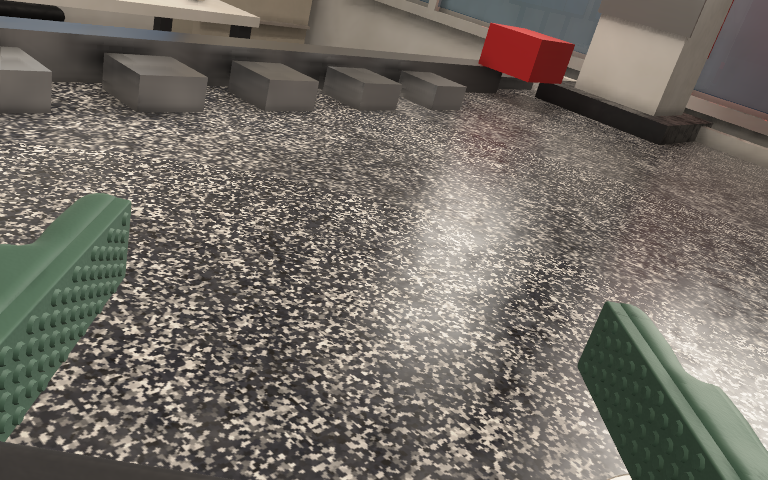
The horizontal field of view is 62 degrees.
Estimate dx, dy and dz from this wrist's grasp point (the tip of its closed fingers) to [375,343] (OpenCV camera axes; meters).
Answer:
(-0.004, 0.084, 0.444)

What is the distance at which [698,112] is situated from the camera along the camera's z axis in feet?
8.994

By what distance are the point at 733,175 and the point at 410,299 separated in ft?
4.695

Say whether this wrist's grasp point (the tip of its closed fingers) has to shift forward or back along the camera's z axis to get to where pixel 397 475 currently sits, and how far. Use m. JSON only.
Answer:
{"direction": "forward", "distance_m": 0.302}

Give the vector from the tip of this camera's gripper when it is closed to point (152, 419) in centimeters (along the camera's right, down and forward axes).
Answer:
(-15.6, 11.2, 29.3)

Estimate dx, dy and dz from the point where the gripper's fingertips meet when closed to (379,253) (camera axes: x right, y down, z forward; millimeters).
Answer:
(-2, 5, 619)

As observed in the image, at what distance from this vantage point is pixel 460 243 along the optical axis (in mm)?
860

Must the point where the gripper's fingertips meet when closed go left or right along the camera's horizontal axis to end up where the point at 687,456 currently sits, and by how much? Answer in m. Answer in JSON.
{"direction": "right", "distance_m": 0.056}

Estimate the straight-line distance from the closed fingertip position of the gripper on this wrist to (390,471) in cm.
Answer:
33.9

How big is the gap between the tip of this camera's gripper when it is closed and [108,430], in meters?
0.347

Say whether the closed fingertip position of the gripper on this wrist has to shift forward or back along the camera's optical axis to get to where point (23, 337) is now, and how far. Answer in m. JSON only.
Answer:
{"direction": "back", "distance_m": 0.054}

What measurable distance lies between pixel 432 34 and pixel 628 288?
117.80 inches

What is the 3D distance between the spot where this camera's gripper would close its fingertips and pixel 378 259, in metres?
0.604

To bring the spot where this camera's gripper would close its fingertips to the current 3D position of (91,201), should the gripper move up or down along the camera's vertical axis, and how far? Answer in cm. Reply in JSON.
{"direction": "up", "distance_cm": 1.9}

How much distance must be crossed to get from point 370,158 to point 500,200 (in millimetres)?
230

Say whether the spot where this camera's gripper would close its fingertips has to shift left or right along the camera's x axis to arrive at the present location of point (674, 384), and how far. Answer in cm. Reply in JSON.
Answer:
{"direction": "right", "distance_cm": 6.0}

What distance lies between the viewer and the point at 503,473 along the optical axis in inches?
18.97

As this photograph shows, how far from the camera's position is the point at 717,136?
81.77 inches

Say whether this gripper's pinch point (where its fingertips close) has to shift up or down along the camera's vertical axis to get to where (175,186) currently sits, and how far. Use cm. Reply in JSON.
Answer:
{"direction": "up", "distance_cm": 7.8}

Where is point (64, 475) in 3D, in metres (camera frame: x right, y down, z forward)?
(-0.029, 0.021, 0.058)
